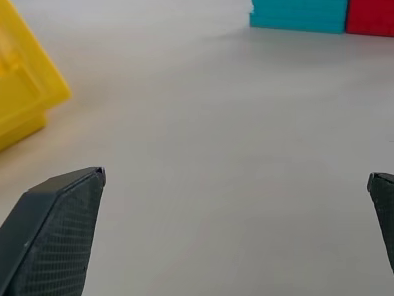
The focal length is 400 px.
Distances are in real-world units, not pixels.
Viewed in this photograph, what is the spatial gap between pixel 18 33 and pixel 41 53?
0.017m

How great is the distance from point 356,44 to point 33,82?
214 millimetres

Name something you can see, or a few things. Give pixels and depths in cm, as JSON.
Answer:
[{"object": "teal tray", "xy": [305, 1], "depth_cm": 28.3}]

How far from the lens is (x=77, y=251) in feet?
0.262

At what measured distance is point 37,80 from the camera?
211 mm

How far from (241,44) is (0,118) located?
0.588ft

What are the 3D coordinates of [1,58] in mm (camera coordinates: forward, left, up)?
(243, 119, 55)

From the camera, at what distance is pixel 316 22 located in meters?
0.290

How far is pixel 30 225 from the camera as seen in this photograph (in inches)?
2.66

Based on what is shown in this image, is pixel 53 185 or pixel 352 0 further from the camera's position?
pixel 352 0

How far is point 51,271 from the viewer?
0.068 metres

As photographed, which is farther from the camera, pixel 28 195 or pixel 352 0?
pixel 352 0

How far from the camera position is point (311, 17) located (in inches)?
11.38

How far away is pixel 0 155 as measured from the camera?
0.233 metres

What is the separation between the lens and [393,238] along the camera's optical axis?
0.285 feet

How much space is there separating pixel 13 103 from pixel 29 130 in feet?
0.121

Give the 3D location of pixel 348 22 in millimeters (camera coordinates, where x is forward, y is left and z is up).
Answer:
(280, -109, 90)
